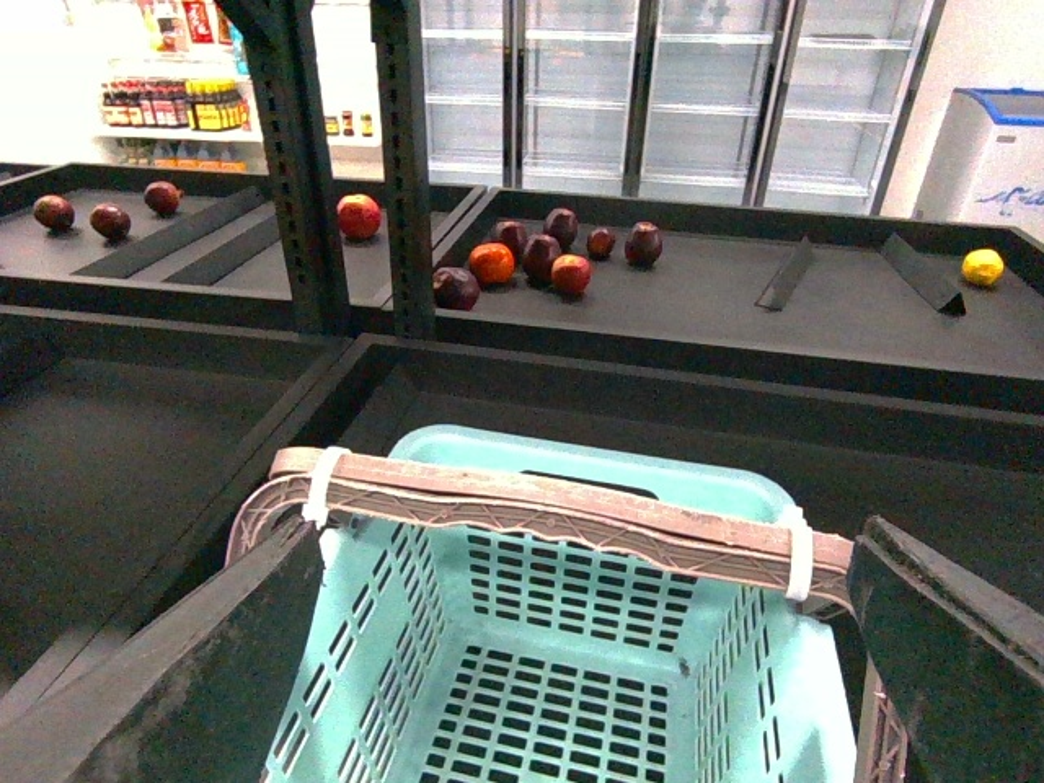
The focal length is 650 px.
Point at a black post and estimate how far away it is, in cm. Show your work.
Pixel: (408, 88)
Edges: (386, 170), (426, 168)
Span in the image = √((426 - 386)² + (170 - 168)²) = 40 px
True span ≈ 4.8 cm
Distance = focal length · true span / span in the image = 650 · 4.8 / 40 = 78.0 cm
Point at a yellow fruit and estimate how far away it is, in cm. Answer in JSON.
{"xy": [984, 265], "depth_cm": 128.2}
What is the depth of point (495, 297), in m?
1.19
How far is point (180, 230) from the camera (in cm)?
142.9
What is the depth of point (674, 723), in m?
0.49
